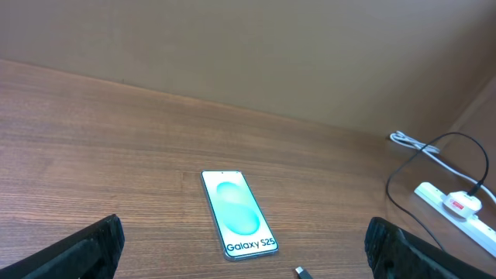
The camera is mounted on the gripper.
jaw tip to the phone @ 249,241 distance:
22.4 cm.
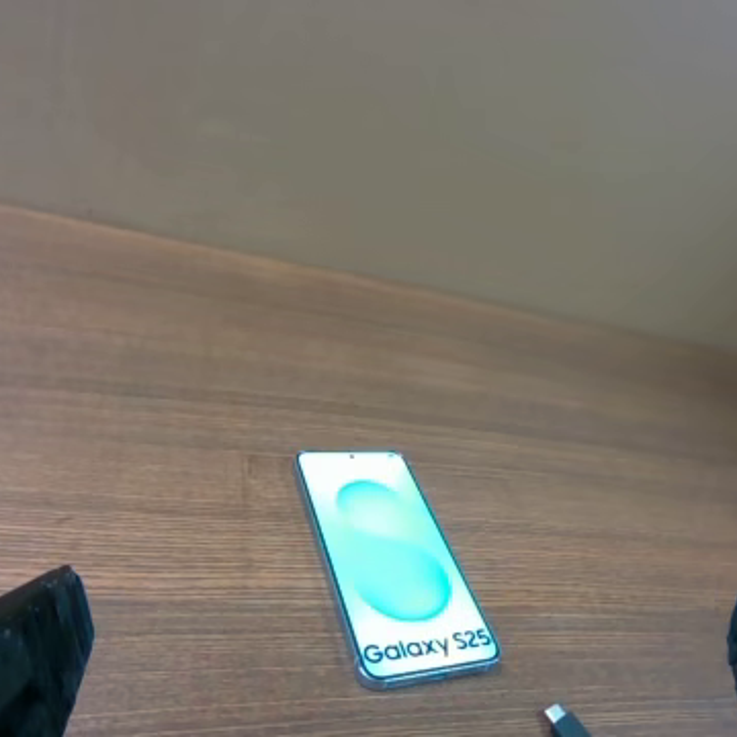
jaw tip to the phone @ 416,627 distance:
22.7 cm.
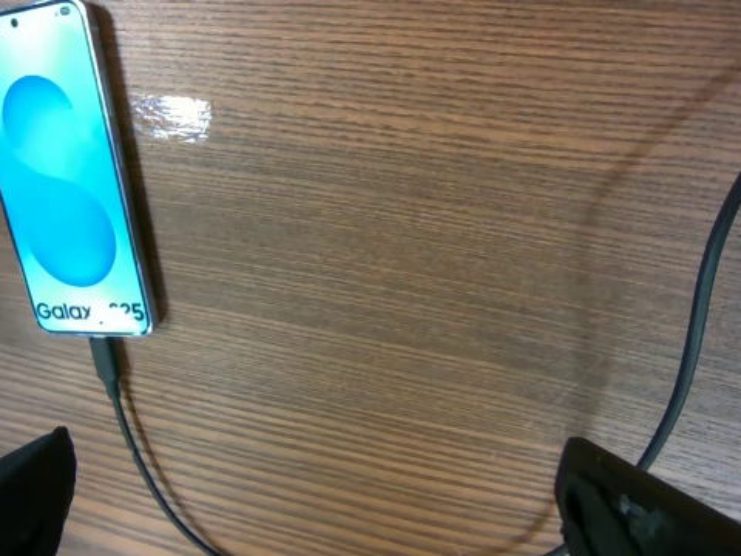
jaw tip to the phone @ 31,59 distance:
20.5 cm.
